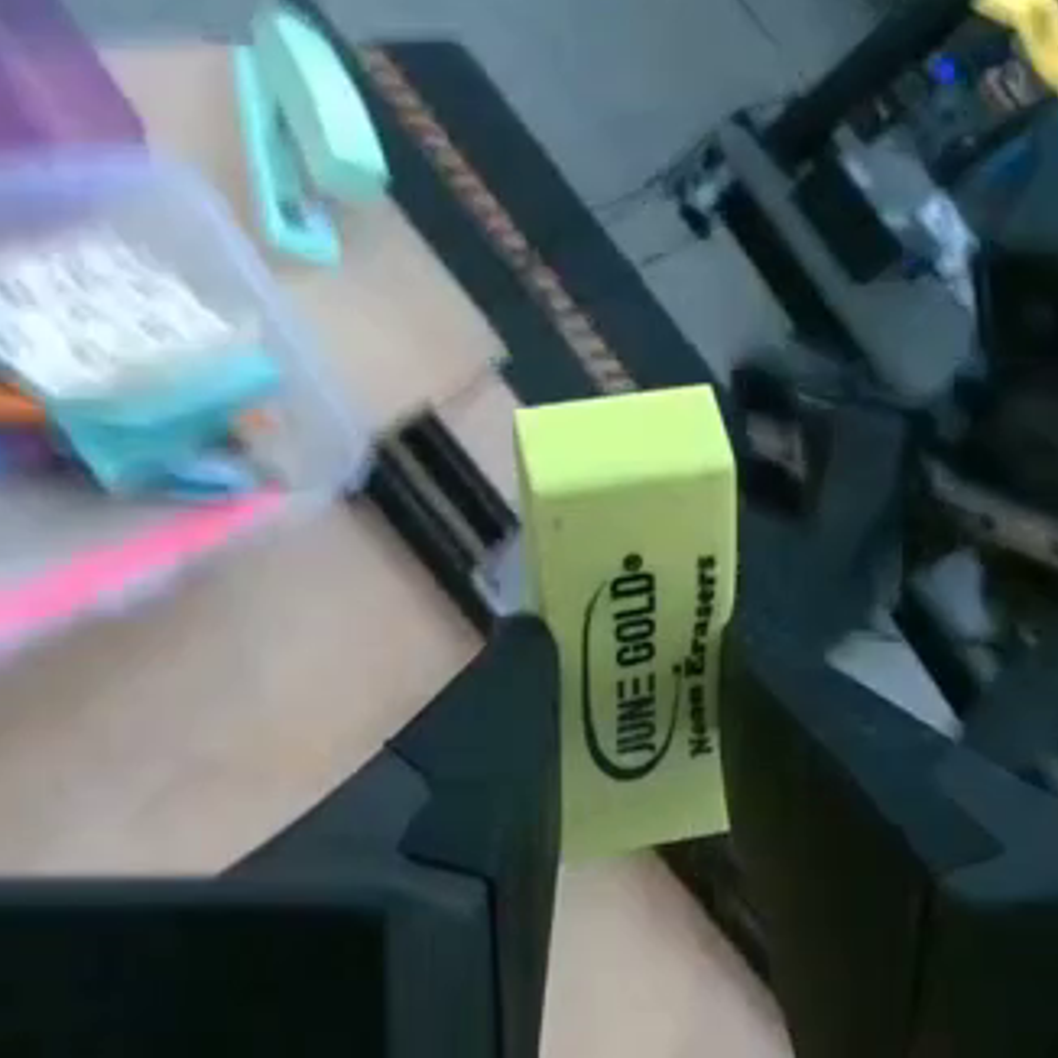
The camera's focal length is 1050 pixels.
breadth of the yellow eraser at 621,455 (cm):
2
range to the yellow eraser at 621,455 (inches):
4
